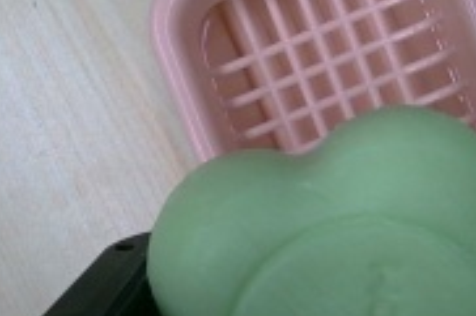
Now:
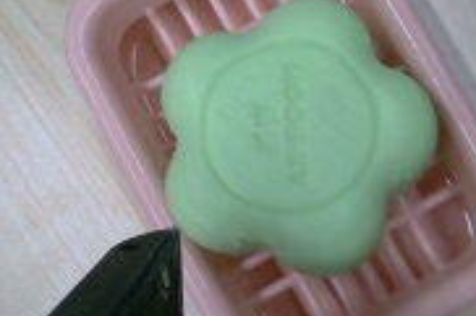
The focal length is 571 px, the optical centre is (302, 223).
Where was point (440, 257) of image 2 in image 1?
out of view
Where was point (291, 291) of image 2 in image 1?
hidden
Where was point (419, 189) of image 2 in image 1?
hidden
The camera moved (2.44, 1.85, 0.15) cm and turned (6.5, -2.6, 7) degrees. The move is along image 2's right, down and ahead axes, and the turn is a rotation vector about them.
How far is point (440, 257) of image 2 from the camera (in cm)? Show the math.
In image 1: out of view, so can't triangulate
Depth by eye ~ 15.5 cm
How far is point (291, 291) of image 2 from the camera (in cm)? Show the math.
In image 1: hidden, so can't triangulate
Depth by eye ~ 15.7 cm
